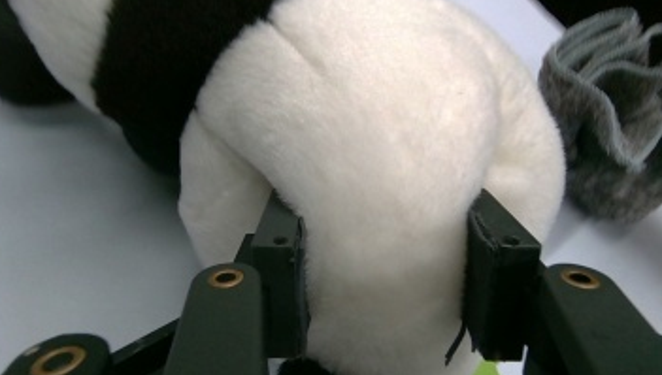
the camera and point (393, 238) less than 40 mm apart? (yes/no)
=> No
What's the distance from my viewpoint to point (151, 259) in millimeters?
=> About 158 mm.
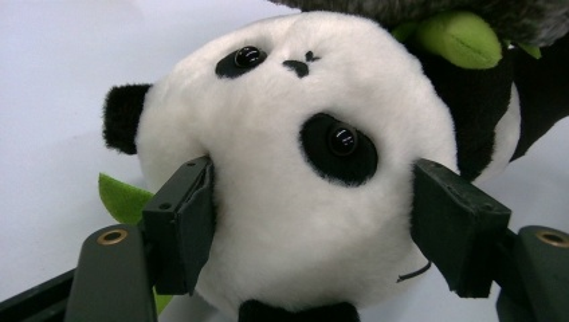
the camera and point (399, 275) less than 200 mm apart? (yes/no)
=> Yes
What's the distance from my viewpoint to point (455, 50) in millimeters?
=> About 111 mm.
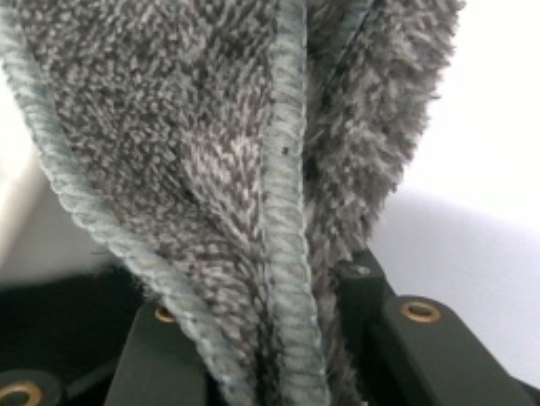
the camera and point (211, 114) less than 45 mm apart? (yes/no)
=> No
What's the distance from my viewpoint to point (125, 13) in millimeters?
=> About 82 mm.
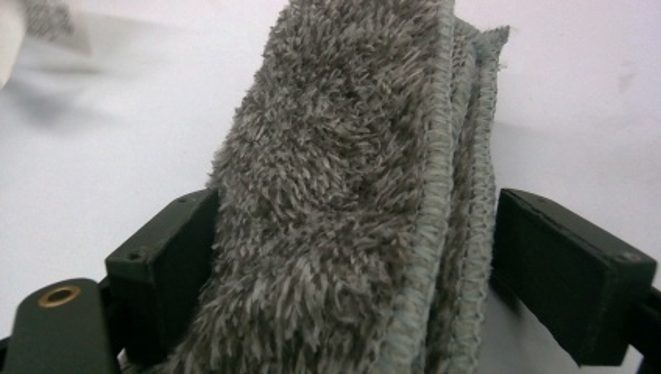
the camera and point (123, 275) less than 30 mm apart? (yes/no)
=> No
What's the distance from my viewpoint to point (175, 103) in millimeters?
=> About 158 mm.
